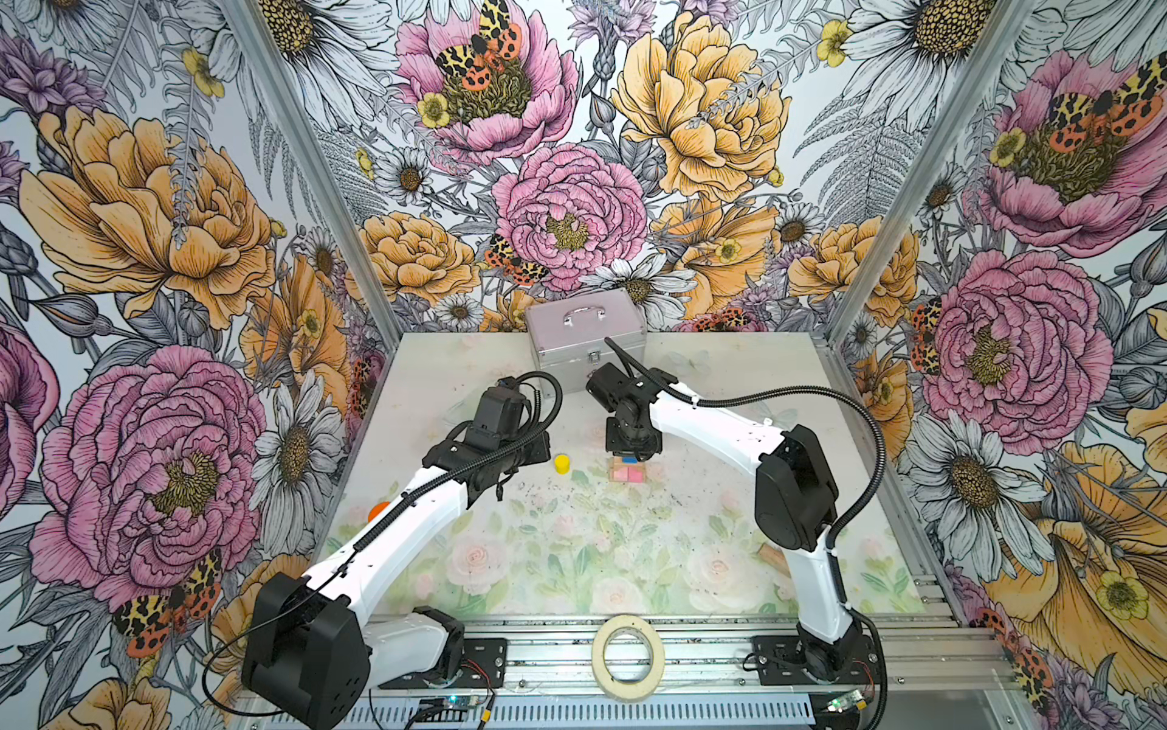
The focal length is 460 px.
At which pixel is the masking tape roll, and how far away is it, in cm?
(650, 683), 70.8 cm
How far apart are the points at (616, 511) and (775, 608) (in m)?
0.33
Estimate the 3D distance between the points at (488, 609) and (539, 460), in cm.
29.7
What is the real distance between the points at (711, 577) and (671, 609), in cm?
9.5
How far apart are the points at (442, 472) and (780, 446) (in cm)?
40.6
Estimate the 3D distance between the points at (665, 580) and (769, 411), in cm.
47.1
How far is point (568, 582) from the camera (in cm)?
83.7
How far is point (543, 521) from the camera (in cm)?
90.6
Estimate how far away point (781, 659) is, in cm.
75.6
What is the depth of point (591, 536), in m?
0.89
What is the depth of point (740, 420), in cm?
58.9
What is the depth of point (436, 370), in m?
1.15
